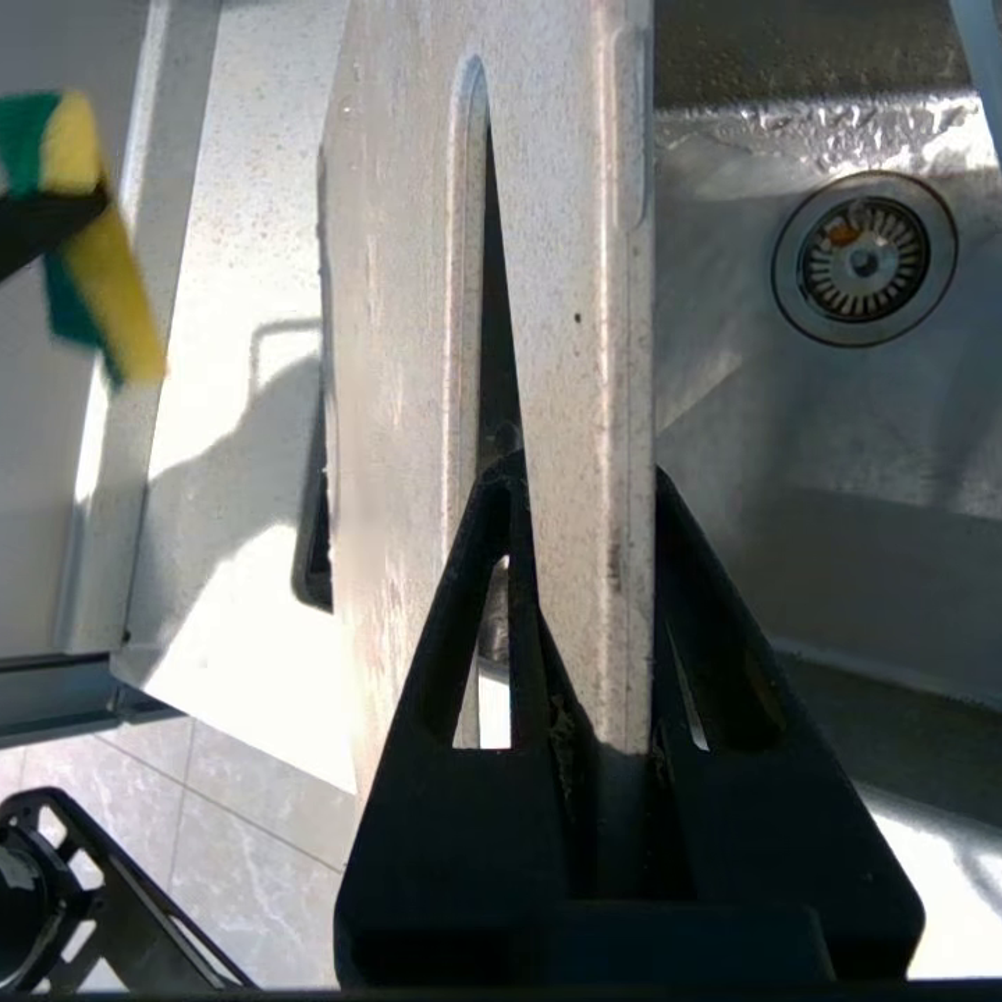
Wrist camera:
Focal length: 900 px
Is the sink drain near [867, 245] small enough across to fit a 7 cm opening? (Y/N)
N

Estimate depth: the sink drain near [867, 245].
58.8 cm

